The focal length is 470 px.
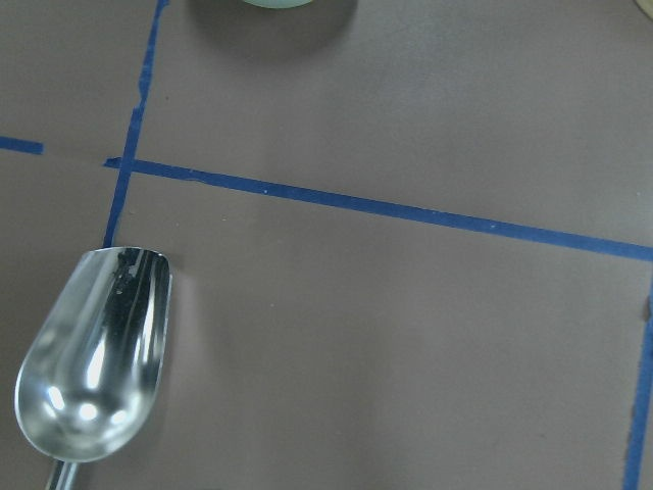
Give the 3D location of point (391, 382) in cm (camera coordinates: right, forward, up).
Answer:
(4.6, 34.2, -10.1)

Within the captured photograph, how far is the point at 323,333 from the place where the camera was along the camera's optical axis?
349 millimetres

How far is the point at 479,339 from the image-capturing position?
13.36 inches

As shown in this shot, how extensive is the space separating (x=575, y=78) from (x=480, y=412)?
10.00 inches

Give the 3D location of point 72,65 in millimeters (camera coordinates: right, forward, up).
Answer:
(-207, 383, 145)

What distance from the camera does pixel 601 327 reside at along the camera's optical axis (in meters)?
0.333

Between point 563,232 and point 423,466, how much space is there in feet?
0.640

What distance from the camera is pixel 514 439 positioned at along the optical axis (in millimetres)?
332

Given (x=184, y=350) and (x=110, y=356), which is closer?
(x=110, y=356)

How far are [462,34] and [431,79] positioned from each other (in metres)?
0.042

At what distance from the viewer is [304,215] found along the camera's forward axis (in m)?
0.357

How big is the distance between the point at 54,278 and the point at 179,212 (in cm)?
11.3

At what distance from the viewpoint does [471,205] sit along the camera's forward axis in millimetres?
347

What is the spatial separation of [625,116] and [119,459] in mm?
453

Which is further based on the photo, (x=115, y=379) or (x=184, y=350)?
(x=184, y=350)

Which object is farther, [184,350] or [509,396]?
[184,350]

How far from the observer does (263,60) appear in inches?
14.52

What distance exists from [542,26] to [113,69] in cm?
33.5

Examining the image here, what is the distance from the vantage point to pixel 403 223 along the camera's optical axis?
350mm

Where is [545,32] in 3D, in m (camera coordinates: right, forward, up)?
(0.162, 0.351, 0.158)

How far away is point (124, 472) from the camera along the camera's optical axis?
35.4 centimetres
